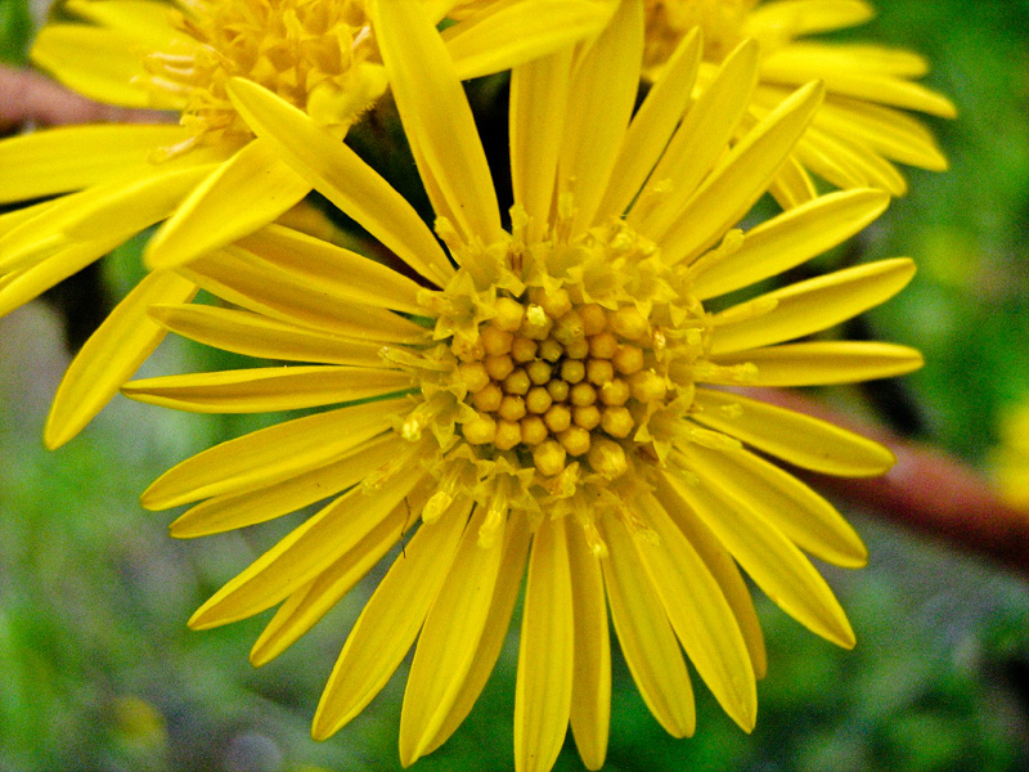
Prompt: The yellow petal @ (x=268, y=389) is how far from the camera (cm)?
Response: About 4.6 cm.

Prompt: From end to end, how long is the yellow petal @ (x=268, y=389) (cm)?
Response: About 1.1 cm.

